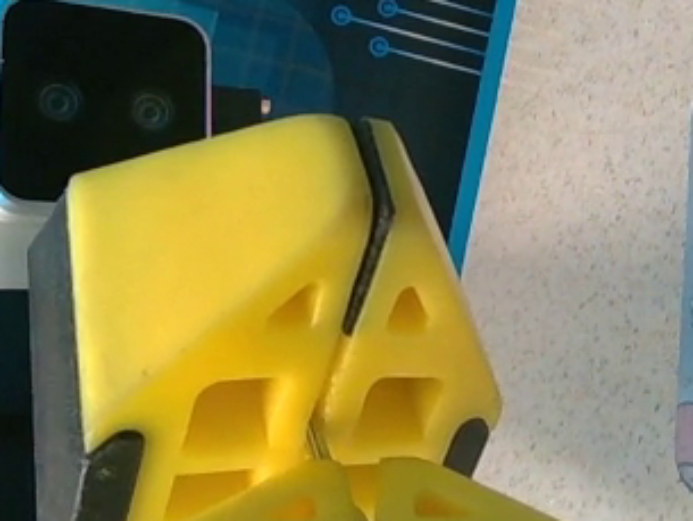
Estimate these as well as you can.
- the spot at pixel column 137, row 499 camera distance: 96 mm.
- the spot at pixel column 594, row 185 distance from the spot at pixel column 80, row 199: 447 mm.
- distance the spot at pixel column 76, row 196 to the spot at pixel column 537, row 285: 486 mm.
